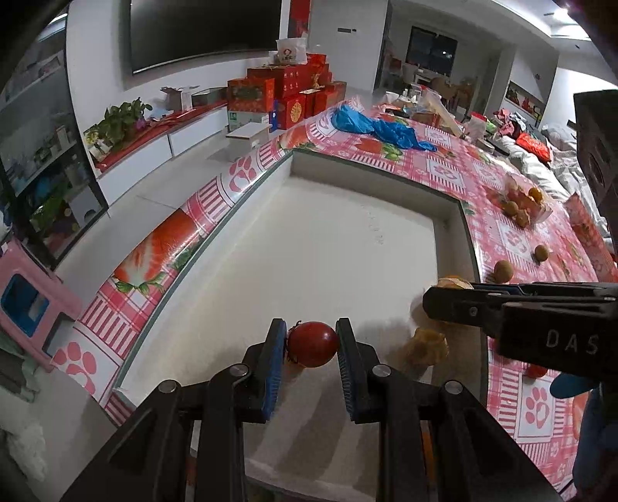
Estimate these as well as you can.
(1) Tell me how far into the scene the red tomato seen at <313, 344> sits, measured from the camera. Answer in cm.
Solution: 11.2
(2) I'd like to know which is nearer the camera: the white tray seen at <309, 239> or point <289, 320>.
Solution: point <289, 320>
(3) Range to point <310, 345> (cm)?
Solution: 11.2
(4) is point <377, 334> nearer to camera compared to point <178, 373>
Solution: No
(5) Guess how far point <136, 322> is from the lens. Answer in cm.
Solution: 14.1
